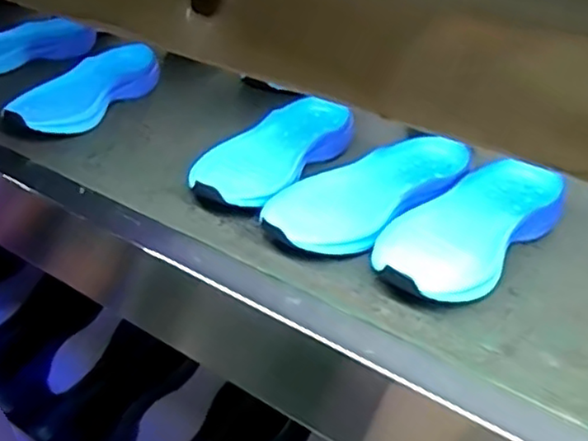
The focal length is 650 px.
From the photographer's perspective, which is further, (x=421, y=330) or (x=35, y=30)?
(x=35, y=30)

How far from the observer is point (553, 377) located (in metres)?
0.483

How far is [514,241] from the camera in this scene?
0.607 m

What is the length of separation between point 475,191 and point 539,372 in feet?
0.669

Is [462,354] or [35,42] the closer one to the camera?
[462,354]

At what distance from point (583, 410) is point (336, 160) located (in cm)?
35.9

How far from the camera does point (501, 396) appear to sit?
470mm

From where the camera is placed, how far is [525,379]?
1.580 ft

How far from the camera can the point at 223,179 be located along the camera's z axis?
2.022ft

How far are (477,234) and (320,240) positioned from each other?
0.443 feet

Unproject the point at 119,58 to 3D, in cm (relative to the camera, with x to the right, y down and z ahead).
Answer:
(-22.6, -21.0, 81.0)

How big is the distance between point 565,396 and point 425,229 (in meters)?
0.171

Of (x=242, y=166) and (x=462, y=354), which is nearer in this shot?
(x=462, y=354)

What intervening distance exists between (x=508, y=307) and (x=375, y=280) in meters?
0.102

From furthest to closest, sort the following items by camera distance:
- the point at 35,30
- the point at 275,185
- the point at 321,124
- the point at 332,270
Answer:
the point at 35,30, the point at 321,124, the point at 275,185, the point at 332,270

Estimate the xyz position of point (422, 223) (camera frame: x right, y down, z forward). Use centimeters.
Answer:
(11.0, 0.2, 58.9)

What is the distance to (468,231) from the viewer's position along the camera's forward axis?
58.7cm

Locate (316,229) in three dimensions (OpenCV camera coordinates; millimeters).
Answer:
(17, 7, 572)

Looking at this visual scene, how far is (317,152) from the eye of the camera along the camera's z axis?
708 mm

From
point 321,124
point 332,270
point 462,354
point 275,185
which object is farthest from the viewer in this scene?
point 321,124

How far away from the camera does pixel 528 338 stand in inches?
20.20

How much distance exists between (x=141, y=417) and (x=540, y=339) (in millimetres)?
533

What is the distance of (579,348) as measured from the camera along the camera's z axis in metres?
0.516
